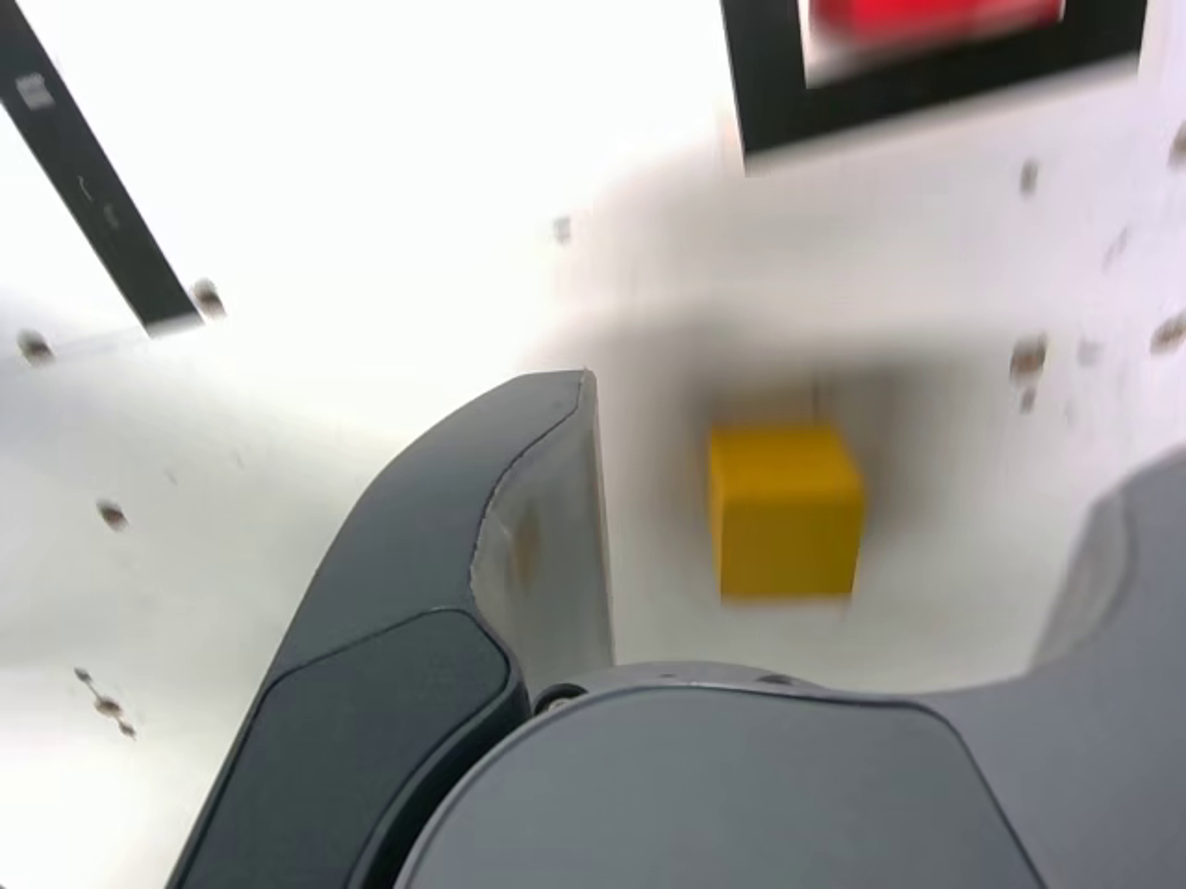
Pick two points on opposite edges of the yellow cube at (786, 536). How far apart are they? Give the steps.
Real size ≈ 5.6 cm
Opposite edges: (786, 423), (786, 599)
Size in pixels = 599 - 423 = 176 px
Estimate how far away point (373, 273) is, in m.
0.214
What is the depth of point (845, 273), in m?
0.208
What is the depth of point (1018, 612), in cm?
27.3
